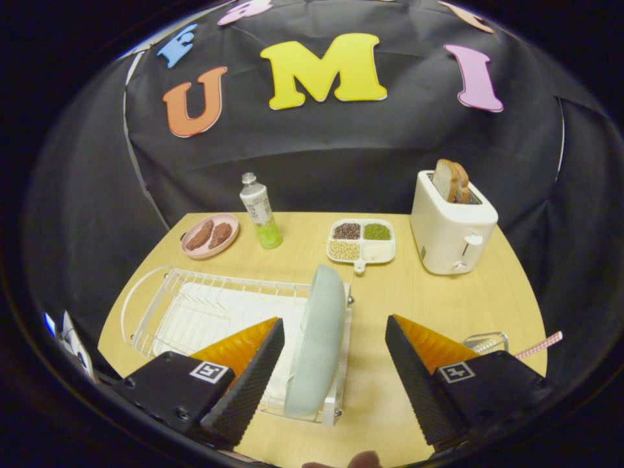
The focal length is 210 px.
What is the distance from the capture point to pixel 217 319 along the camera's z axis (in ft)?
1.22

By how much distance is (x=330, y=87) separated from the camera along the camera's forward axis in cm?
44.4

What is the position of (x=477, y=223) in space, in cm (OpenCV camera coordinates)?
(28.3, -2.3, 27.9)

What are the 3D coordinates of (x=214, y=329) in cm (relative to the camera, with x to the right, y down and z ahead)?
(-20.8, 21.8, 35.3)

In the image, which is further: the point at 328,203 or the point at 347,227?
the point at 328,203

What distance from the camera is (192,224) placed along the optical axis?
0.73 metres

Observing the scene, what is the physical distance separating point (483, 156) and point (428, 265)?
475 millimetres

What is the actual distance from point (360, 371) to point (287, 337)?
144 millimetres

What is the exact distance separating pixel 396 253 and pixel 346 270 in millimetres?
133

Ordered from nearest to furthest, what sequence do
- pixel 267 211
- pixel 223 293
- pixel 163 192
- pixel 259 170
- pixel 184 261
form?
pixel 223 293
pixel 267 211
pixel 184 261
pixel 259 170
pixel 163 192

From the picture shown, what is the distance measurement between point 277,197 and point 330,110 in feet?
1.27

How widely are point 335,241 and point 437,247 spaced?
248 millimetres

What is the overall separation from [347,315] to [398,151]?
0.52 metres

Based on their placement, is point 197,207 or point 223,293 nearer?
point 223,293

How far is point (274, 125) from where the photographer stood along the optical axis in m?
0.56

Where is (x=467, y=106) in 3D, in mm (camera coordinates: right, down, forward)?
(430, -442, 358)

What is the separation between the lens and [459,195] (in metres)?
0.33

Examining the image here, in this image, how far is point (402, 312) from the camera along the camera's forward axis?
33.8cm

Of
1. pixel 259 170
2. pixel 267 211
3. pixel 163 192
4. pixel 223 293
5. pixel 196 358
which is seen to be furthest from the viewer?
pixel 163 192

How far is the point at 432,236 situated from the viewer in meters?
0.35

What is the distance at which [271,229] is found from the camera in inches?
20.53

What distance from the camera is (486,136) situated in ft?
1.32

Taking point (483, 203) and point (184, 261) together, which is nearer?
point (483, 203)
